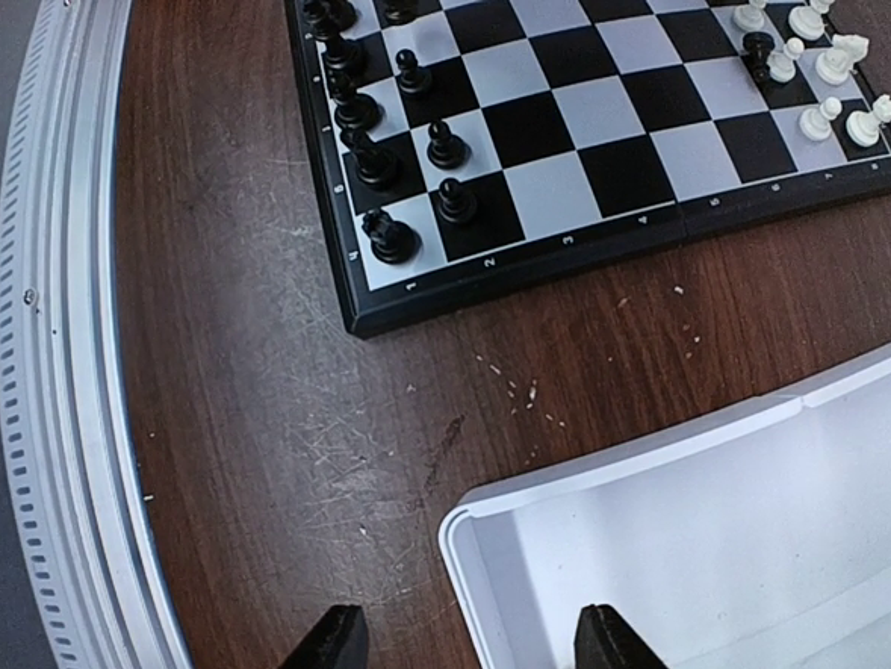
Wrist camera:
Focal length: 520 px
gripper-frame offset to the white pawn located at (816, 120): right: 0.154 m, up: 0.114 m, forward: 0.139 m
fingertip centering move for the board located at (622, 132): right: 0.064 m, up: 0.096 m
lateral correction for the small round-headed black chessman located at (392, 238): left: 0.028 m
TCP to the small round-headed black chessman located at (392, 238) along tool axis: 0.126 m
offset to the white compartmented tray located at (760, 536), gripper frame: right: 0.123 m, down: 0.055 m, forward: 0.076 m
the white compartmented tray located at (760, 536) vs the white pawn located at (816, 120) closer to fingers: the white compartmented tray
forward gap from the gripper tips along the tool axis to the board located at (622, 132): 0.151 m
